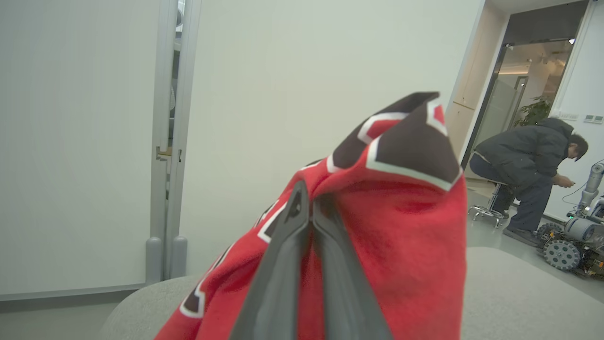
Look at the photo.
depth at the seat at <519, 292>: 51 cm
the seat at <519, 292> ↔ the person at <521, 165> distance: 174 cm
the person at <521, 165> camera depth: 173 cm
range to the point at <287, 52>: 63 cm
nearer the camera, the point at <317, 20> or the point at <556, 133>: the point at <317, 20>
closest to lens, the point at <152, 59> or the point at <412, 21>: the point at <152, 59>
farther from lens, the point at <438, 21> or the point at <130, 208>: the point at <438, 21>
